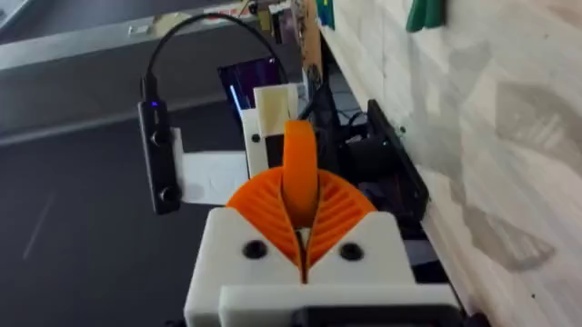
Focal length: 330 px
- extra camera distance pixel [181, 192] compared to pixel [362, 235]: 0.22 m
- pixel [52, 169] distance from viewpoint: 2.99 m
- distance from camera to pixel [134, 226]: 2.47 m
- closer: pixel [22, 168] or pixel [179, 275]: pixel [179, 275]
